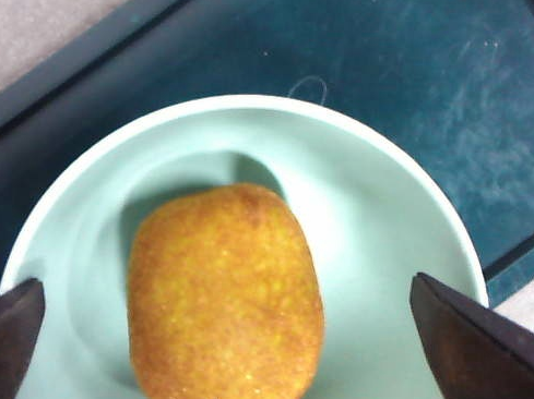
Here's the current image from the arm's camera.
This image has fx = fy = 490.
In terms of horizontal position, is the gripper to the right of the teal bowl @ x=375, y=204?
no
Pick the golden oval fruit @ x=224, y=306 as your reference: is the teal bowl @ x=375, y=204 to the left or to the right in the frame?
right
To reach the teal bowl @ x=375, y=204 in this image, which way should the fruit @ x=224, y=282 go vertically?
up
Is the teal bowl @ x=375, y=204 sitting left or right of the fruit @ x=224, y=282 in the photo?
right
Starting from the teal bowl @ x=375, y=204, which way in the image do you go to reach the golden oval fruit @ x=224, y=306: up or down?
down
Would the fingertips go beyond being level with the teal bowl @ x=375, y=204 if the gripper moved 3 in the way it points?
yes
